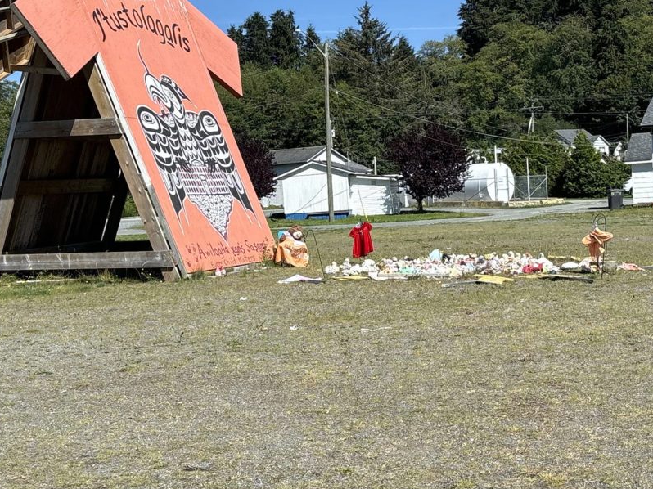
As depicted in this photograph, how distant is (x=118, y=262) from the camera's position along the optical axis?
15.7 meters

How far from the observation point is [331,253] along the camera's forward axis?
21217 mm

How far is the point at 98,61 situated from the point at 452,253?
316 inches

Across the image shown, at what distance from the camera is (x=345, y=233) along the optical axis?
105 ft

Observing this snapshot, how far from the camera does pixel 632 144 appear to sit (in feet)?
224

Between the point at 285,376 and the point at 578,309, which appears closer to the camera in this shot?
the point at 285,376

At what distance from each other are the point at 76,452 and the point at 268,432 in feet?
3.70

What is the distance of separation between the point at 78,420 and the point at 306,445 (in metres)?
1.73

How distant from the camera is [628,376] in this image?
696cm

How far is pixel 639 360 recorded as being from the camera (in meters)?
7.55

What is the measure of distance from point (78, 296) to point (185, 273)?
1.86m

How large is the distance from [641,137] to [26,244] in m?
57.5

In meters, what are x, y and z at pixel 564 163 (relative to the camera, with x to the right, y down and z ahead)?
(18.68, -6.40, 75.77)

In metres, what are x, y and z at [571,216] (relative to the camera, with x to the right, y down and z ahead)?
(9.79, -1.13, 38.56)

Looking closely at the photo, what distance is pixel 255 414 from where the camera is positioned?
20.8 ft

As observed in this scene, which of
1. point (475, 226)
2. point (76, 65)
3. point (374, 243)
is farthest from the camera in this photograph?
point (475, 226)

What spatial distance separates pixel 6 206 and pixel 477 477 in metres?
12.8

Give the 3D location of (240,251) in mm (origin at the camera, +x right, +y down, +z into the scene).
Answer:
(-1530, 124, 17226)

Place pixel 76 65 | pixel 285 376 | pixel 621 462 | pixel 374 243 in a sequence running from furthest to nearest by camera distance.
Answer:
1. pixel 374 243
2. pixel 76 65
3. pixel 285 376
4. pixel 621 462

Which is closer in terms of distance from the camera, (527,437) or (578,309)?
(527,437)

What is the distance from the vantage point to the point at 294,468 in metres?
5.08

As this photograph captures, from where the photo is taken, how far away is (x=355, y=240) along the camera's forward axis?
17620mm

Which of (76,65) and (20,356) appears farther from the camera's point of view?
(76,65)
